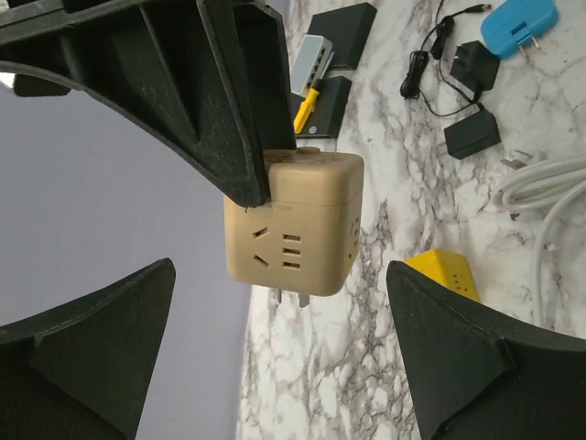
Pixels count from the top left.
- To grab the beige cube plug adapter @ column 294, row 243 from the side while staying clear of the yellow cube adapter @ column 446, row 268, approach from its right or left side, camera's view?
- left
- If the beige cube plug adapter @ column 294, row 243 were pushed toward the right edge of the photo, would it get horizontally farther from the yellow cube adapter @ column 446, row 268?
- no
